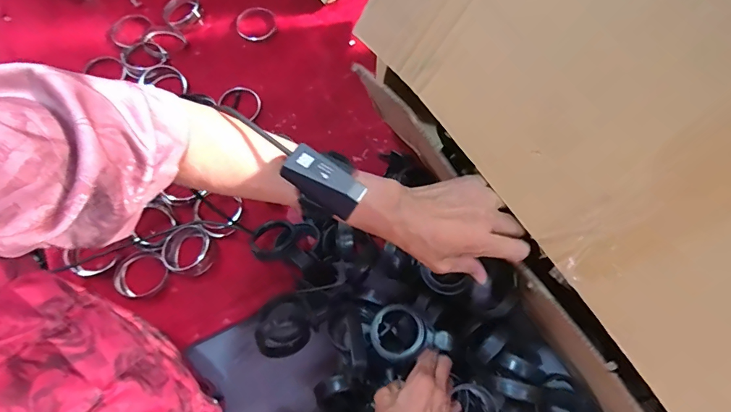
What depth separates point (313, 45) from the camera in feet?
2.530

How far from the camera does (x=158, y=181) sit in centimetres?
34.0

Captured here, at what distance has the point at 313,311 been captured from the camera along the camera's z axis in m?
0.584

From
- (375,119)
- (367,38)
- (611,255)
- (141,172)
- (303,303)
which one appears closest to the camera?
(141,172)

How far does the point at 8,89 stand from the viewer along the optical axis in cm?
26.3

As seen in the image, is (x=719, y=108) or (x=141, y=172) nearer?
(x=719, y=108)

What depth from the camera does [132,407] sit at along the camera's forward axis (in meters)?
0.249

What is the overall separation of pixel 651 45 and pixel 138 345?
1.334ft

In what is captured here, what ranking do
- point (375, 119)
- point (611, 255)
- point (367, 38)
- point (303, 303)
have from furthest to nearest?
1. point (375, 119)
2. point (303, 303)
3. point (367, 38)
4. point (611, 255)

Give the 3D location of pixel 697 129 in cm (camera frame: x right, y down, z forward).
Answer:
(21.4, -4.9, 26.7)

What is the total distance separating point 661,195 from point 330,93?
0.548 metres

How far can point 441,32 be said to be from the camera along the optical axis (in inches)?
15.18

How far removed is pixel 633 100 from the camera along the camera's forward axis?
0.971 ft

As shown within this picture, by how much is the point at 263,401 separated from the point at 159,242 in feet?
0.934

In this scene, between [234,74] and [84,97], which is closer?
[84,97]

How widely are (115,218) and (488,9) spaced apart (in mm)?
336

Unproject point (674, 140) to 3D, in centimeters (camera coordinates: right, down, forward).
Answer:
(20.8, -4.4, 27.9)

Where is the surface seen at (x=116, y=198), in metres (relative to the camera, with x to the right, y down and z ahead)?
(-0.172, -0.005, 0.291)

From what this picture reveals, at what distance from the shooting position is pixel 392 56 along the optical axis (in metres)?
0.424

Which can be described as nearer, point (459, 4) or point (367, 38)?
point (459, 4)

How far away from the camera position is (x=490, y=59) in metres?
0.370

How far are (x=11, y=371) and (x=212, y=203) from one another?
471 mm

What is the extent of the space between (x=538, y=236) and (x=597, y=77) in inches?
5.61
